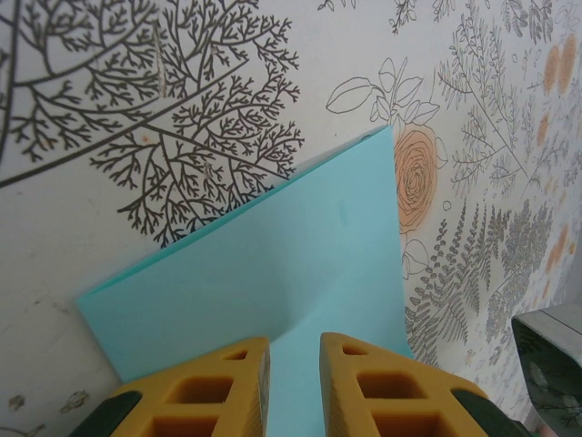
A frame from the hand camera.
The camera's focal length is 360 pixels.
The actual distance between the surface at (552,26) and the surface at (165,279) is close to 10.3 in.
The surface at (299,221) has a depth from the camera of 3.7 in.
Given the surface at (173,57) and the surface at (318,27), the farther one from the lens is the surface at (318,27).
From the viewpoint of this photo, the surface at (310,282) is 4.0 in away.
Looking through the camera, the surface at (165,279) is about 2.8 in away.
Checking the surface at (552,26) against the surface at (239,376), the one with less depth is the surface at (239,376).
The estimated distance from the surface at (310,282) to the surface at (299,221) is 0.8 in.
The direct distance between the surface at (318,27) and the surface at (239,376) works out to 3.2 in.
